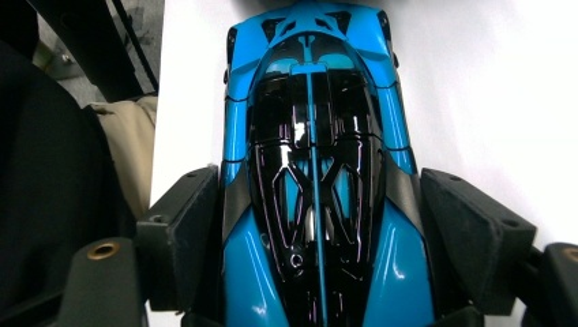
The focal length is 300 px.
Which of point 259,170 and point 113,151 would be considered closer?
point 259,170

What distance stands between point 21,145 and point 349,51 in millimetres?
210

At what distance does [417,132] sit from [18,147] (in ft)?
0.764

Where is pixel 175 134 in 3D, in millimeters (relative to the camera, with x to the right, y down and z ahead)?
(-53, -14, 139)

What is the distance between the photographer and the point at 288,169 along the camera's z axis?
0.081 m

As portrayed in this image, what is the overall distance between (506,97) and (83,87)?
4.351 ft

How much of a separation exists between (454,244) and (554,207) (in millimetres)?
66

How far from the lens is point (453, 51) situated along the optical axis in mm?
144

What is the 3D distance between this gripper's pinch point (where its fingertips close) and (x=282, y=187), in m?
0.035

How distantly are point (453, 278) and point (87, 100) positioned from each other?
129.4 cm

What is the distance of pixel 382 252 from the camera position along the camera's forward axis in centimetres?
7.4

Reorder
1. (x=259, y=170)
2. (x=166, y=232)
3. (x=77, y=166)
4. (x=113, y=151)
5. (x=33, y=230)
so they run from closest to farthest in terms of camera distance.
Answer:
1. (x=166, y=232)
2. (x=259, y=170)
3. (x=33, y=230)
4. (x=77, y=166)
5. (x=113, y=151)

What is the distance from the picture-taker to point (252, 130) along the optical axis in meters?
0.089

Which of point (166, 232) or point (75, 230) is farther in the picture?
point (75, 230)

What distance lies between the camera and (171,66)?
0.159 metres

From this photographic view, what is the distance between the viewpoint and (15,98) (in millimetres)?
189

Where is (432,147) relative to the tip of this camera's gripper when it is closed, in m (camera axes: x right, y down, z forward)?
(0.051, -0.013, 0.010)

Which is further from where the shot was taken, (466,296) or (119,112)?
(119,112)

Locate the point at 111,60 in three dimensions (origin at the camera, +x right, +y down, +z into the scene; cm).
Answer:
(-23.9, -13.8, 39.6)

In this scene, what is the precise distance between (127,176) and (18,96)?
0.086 m

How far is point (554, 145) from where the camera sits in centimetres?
11.8

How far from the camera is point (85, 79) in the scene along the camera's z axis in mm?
1119

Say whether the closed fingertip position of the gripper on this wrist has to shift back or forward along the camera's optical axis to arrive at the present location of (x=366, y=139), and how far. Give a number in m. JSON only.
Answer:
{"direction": "back", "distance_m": 0.029}

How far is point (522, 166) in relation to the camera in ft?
0.378

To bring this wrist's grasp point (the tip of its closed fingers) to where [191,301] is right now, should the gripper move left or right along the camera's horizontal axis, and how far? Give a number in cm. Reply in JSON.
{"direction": "left", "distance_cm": 3.3}

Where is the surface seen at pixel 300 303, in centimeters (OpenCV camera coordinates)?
(0.3, 3.3, 7.0)

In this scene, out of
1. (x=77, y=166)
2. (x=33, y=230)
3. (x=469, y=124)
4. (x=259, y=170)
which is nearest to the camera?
(x=259, y=170)
